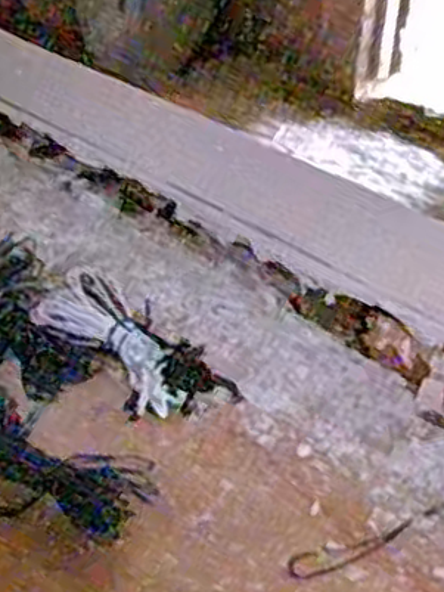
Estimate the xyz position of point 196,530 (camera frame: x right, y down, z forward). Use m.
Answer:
(-0.015, 0.139, 0.546)

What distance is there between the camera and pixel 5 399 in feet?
1.98

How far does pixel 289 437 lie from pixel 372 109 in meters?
2.27

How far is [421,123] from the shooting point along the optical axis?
2713mm

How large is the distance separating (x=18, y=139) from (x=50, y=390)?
0.38 meters

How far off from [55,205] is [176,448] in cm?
33.2

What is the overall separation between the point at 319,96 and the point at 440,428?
89.99 inches

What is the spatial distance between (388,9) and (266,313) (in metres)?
2.15

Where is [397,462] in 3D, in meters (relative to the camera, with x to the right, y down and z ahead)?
(0.114, 0.108, 0.609)

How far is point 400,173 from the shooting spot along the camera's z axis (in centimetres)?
256.2

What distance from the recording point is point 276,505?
22.44 inches

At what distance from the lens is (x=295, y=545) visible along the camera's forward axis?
547 millimetres

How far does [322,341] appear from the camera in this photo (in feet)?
2.33

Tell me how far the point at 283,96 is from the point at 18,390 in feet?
7.68

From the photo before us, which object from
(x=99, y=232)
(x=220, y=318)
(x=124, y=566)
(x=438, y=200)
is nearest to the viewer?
(x=124, y=566)

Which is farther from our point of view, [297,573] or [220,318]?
[220,318]

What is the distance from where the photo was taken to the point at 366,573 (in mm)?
536

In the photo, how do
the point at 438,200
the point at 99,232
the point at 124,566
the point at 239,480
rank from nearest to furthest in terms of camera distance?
the point at 124,566
the point at 239,480
the point at 99,232
the point at 438,200

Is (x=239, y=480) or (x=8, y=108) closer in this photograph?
(x=239, y=480)

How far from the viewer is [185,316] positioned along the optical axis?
2.343 feet

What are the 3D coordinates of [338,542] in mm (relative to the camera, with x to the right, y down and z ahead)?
(69, 147, 552)

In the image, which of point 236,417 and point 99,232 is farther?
point 99,232

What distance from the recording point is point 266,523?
1.828 ft
